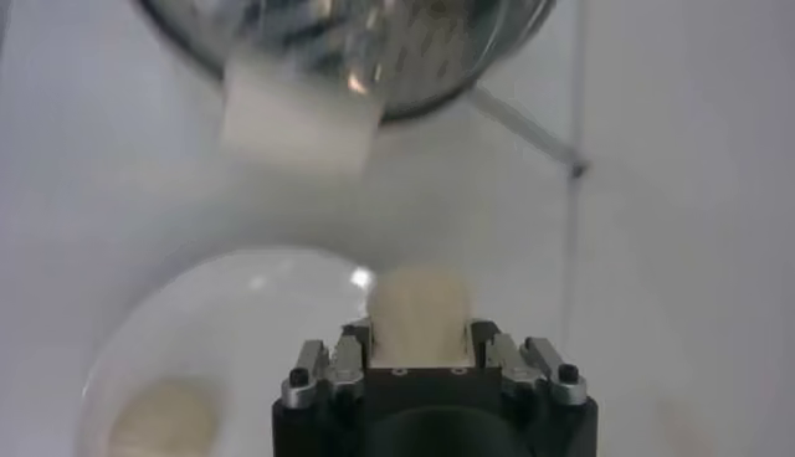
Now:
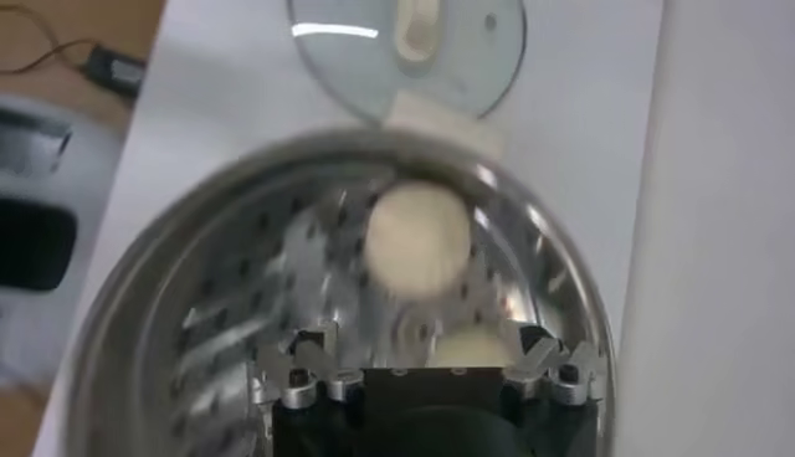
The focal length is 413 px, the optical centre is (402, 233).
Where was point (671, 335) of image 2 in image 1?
[614, 69]
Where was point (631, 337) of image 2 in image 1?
[580, 65]
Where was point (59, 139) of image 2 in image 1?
out of view
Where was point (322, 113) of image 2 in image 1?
out of view
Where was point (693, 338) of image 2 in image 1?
[634, 73]
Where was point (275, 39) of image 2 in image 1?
out of view
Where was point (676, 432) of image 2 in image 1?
[624, 153]
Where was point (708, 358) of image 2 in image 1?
[647, 91]
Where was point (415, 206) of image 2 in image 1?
out of view
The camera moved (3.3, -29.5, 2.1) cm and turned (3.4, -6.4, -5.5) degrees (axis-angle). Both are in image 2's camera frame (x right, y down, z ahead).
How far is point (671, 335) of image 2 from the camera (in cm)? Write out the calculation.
Same point in image 1: (614, 69)
Lens distortion: small
Corrected for the turn = (614, 69) rotated by (-3.4, 6.4, 5.5) degrees = (686, 111)
Parallax in y = 111 - 335 = -224 px
Pixels from centre = 111 - 233 = -122 px
Depth = (focal length * move down - pixels from centre * move ahead) / parallax = (413 * (-29.5) - (-122) * 2.1) / (-224) = (-12183.5 - (-256.2)) / (-224) = -11927.3 / (-224) = 53.2 cm
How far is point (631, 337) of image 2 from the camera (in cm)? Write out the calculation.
Same point in image 1: (580, 65)
Lens distortion: small
Corrected for the turn = (580, 65) rotated by (-3.4, 6.4, 5.5) degrees = (648, 105)
Parallax in y = 105 - 337 = -232 px
Pixels from centre = 105 - 233 = -128 px
Depth = (focal length * move down - pixels from centre * move ahead) / parallax = (413 * (-29.5) - (-128) * 2.1) / (-232) = (-12183.5 - (-268.8)) / (-232) = -11914.7 / (-232) = 51.4 cm
